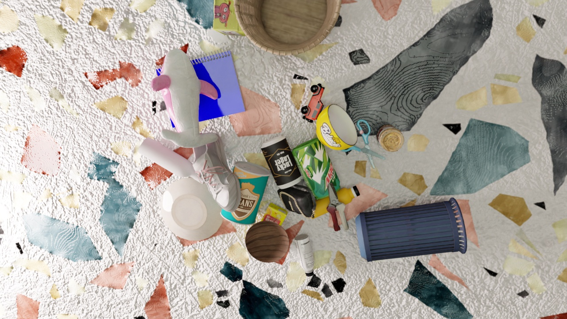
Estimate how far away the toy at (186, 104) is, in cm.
103.3
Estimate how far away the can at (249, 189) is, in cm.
108.7
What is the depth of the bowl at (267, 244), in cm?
109.5
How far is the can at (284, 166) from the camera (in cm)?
107.3
